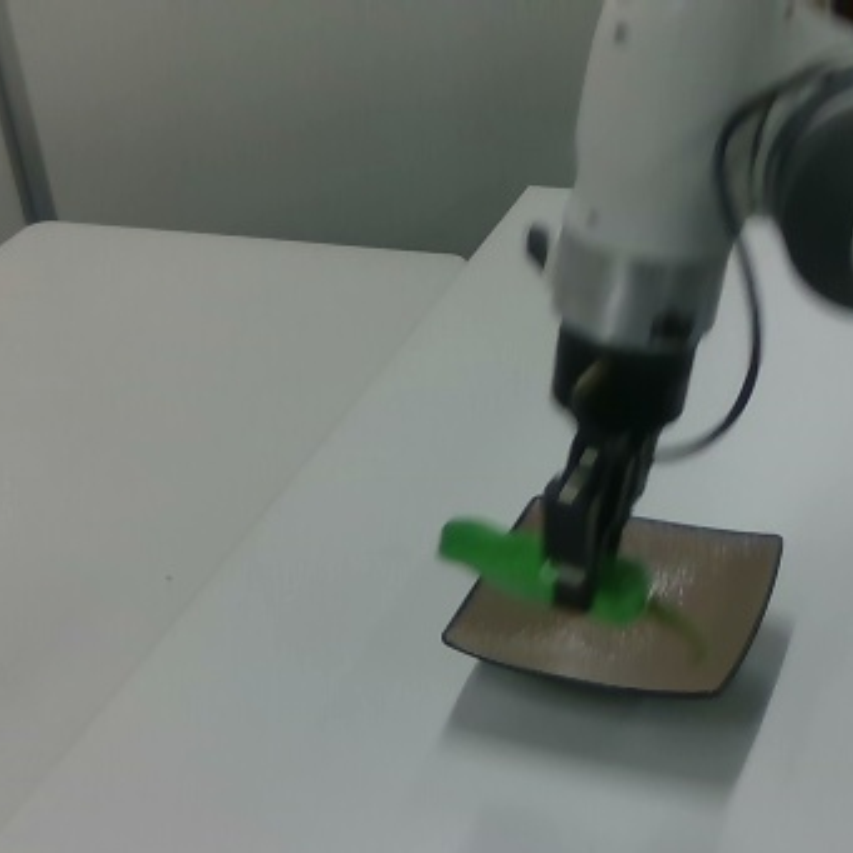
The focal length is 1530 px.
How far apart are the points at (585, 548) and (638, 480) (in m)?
0.07
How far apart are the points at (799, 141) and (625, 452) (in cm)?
21.2
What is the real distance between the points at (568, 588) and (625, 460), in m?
0.09
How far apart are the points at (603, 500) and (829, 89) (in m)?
0.25
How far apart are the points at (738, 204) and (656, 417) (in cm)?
11.7
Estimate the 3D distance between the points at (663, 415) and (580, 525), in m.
0.07
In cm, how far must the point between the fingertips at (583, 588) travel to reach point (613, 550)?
2.9
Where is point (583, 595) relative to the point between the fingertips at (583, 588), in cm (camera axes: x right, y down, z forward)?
-0.3, 0.5, -3.1
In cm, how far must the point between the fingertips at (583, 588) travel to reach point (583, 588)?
3.4
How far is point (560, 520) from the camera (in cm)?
82.3
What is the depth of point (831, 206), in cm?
66.4
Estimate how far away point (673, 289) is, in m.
0.76
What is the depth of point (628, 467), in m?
0.84
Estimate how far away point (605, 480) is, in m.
0.83
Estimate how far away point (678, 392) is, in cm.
81.2
